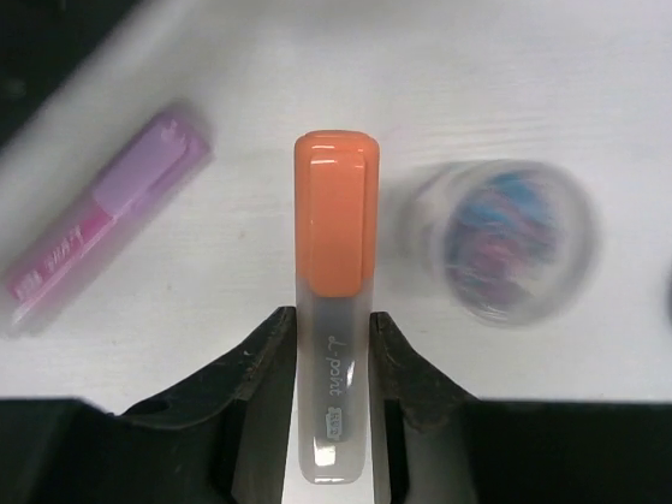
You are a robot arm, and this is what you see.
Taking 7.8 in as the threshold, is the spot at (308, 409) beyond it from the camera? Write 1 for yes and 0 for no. 0
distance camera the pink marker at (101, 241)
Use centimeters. roughly 19.0 cm
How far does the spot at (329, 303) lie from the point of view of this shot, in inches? roughly 5.1 in
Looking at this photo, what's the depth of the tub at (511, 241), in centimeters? roughly 21.2 cm
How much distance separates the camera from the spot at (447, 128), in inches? roughly 7.9 in
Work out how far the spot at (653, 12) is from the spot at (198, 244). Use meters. roughly 0.216 m
